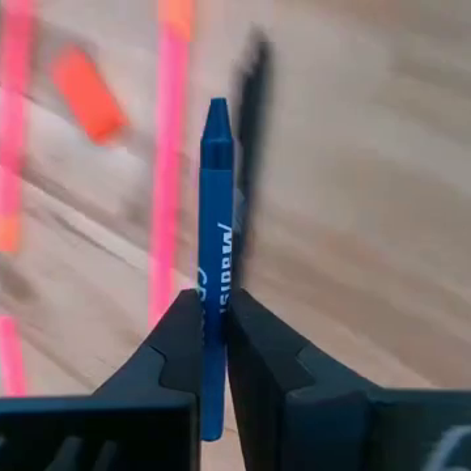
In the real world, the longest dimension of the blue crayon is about 8.3 cm.
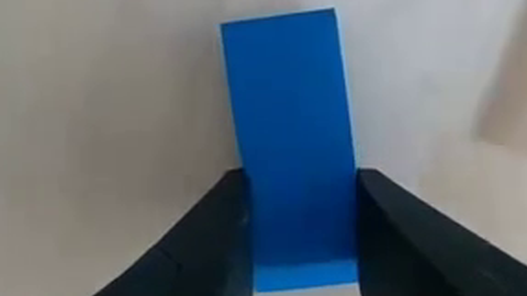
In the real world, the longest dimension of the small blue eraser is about 4.4 cm.
